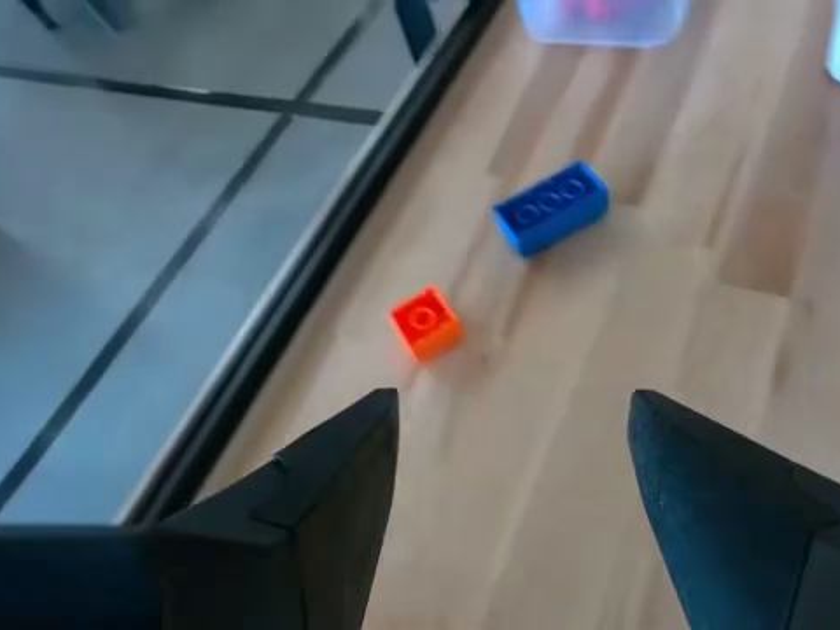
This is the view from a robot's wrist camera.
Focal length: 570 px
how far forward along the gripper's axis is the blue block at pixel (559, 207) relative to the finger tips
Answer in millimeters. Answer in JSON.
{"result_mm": 246}

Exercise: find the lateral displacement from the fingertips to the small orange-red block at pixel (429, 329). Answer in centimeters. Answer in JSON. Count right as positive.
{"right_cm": -3.4}

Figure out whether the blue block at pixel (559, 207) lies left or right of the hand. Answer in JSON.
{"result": "right"}

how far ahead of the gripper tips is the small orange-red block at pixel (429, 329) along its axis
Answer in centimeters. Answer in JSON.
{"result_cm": 20.4}

